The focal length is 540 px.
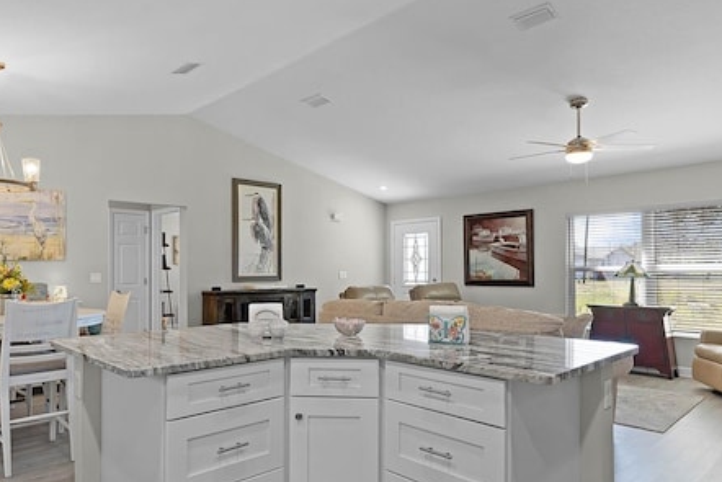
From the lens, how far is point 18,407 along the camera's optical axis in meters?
4.47

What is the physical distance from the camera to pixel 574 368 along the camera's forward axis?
6.13ft

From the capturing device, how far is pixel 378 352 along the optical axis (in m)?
2.16

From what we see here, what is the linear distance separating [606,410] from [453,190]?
6187 millimetres

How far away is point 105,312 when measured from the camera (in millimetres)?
4143

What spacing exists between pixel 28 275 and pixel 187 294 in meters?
1.86

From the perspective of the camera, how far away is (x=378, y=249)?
30.5ft

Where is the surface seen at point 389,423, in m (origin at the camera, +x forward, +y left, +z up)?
(2.14, -0.11, -0.74)

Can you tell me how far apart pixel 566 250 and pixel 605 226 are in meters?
0.56

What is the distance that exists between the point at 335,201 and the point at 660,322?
4.62 m

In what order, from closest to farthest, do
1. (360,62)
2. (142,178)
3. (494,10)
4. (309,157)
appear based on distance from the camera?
1. (494,10)
2. (360,62)
3. (142,178)
4. (309,157)

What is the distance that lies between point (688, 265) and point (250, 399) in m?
6.13

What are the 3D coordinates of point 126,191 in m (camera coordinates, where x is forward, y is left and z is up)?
(6.07, 2.75, 0.57)

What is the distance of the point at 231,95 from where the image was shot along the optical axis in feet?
19.4

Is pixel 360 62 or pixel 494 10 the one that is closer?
pixel 494 10

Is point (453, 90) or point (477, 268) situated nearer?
point (453, 90)

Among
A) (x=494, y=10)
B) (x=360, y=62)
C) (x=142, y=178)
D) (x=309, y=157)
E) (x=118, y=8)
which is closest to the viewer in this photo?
(x=118, y=8)

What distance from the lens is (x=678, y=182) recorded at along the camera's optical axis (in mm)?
6604

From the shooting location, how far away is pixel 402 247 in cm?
926

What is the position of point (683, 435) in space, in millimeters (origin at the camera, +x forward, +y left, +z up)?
(4096, -2351, -1436)

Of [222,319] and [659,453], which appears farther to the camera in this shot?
[222,319]

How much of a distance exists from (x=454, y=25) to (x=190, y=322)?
456 cm

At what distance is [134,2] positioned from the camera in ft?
10.5
